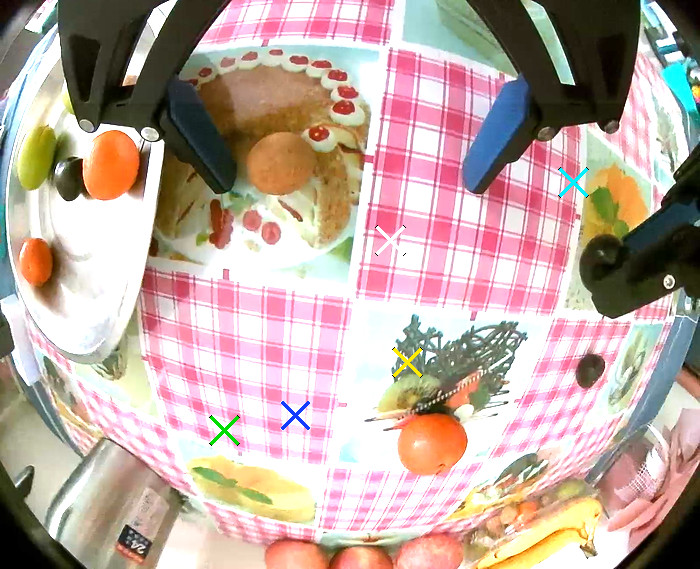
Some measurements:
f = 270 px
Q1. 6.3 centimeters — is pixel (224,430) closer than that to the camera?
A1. no

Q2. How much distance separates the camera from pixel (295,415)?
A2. 13.6 centimeters

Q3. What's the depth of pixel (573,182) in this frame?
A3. 11.1 centimeters

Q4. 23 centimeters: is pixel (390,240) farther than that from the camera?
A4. no

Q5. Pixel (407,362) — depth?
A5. 13.0 centimeters

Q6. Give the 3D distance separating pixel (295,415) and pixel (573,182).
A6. 21.2 centimeters

